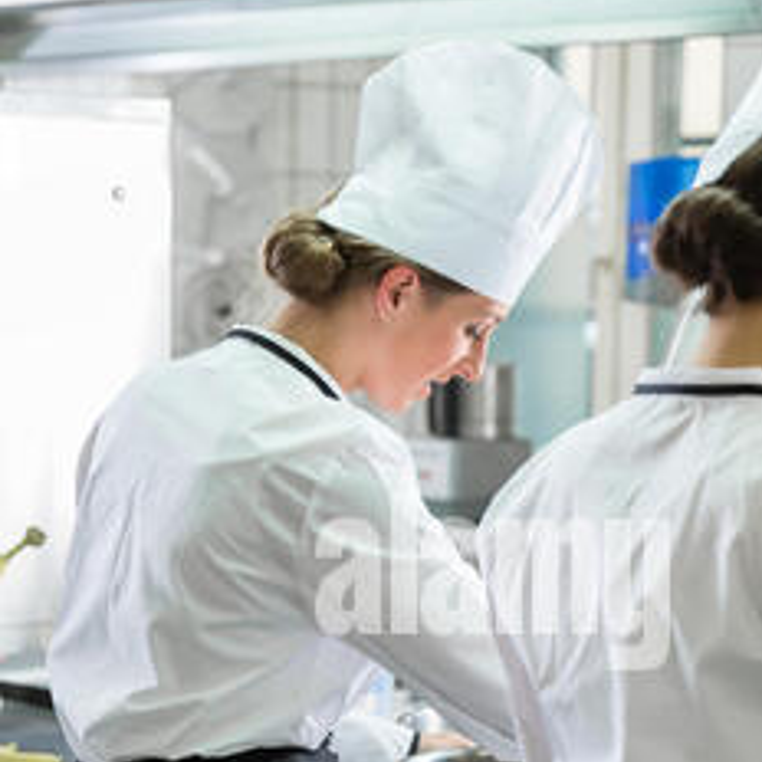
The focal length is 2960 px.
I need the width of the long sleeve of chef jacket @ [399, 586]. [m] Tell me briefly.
Measured across, the long sleeve of chef jacket @ [399, 586] comes to 0.15 metres.
